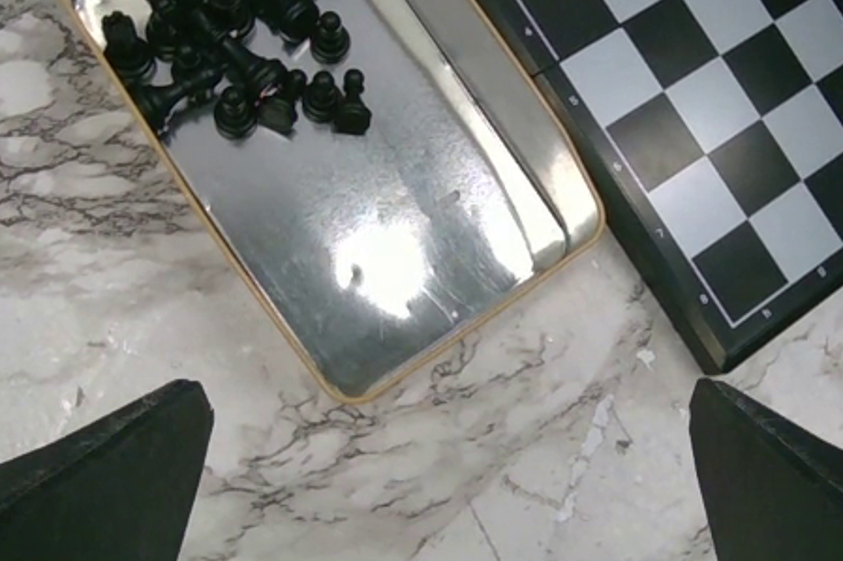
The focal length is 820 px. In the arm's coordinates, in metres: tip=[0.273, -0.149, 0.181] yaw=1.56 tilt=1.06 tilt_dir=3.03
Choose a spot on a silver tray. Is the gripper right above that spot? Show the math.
Silver tray: at (387, 229)
Going straight down, the gripper lands at: (378, 422)
Offset right in the picture ~ 0.001 m
Offset up in the picture ~ 0.075 m
Picture right, in the arm's axes = (cos(yaw), sin(yaw)) = (cos(1.56), sin(1.56)) = (0.011, 1.000)
Picture up, in the arm's axes = (-sin(yaw), cos(yaw)) = (-1.000, 0.011)
Move = offset right * picture right + offset up * picture up = 0.001 * (0.011, 1.000) + 0.075 * (-1.000, 0.011) = (-0.075, 0.002) m
Target = tip + move = (0.273, -0.149) + (-0.075, 0.002) = (0.198, -0.147) m
Length of the move = sqrt((-0.075)**2 + 0.002**2) = 0.075 m
Lined up (within 0.02 m)? 0.075 >= 0.02, so no
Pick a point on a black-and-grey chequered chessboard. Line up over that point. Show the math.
Black-and-grey chequered chessboard: at (808, 21)
Going straight down, the gripper lands at: (378, 422)
Offset right in the picture ~ 0.180 m
Offset up in the picture ~ 0.174 m
Picture right, in the arm's axes = (cos(yaw), sin(yaw)) = (cos(1.56), sin(1.56)) = (0.011, 1.000)
Picture up, in the arm's axes = (-sin(yaw), cos(yaw)) = (-1.000, 0.011)
Move = offset right * picture right + offset up * picture up = 0.180 * (0.011, 1.000) + 0.174 * (-1.000, 0.011) = (-0.172, 0.182) m
Target = tip + move = (0.273, -0.149) + (-0.172, 0.182) = (0.101, 0.033) m
Length of the move = sqrt((-0.172)**2 + 0.182**2) = 0.250 m
Lined up already (within 0.02 m)? 0.250 >= 0.02, so no
